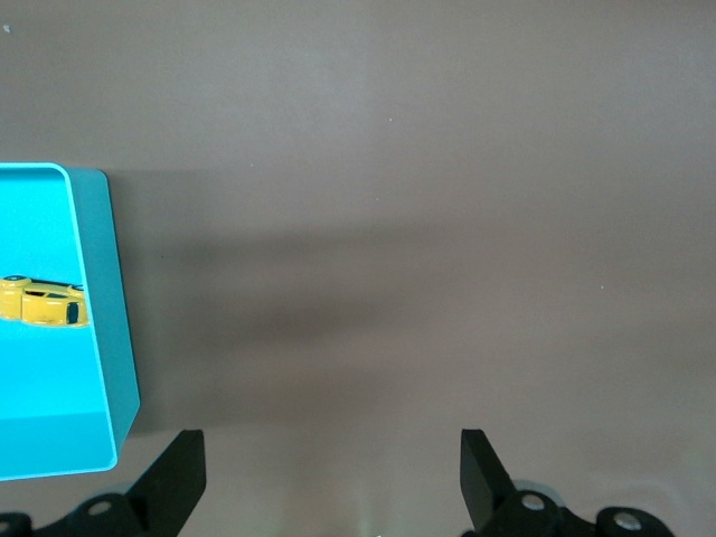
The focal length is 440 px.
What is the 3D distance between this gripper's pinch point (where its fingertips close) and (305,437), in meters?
0.477

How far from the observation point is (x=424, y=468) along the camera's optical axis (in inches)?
25.47

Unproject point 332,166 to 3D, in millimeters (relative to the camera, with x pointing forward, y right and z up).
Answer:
(507, -33, 125)

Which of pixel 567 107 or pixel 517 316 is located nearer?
pixel 567 107

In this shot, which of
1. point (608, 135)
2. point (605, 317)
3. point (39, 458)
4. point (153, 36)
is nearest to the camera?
point (153, 36)

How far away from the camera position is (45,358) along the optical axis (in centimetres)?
52.7

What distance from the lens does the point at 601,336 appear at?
62.3cm

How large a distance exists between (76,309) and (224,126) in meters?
0.264

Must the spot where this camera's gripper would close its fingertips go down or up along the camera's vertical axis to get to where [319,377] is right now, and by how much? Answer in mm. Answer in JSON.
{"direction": "down", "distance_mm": 77}

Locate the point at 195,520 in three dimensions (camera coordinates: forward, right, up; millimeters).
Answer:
(621, -240, -357)

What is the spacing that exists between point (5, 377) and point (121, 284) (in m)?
0.192

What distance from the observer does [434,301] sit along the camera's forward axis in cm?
57.3

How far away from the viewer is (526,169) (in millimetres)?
539

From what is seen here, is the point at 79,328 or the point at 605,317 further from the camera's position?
the point at 605,317

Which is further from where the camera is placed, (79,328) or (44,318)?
(79,328)

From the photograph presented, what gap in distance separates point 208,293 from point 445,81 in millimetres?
377

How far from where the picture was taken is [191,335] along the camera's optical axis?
54.2 centimetres

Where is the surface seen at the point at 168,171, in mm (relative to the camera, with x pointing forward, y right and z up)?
(484, -217, 114)

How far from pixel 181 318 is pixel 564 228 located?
0.504m

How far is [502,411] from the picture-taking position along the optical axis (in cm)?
63.7

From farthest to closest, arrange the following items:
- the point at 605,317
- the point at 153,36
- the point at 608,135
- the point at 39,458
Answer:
the point at 605,317, the point at 608,135, the point at 39,458, the point at 153,36

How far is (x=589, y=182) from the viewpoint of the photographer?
0.555 metres

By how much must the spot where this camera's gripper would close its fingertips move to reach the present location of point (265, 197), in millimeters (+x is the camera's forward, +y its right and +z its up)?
(342, -101, 151)

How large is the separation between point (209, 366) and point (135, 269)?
0.496ft

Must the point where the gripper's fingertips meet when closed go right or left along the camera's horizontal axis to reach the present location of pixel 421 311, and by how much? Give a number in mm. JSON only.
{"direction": "right", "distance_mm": 89}

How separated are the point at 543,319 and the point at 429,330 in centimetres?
16.4

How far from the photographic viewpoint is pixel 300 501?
0.635 metres
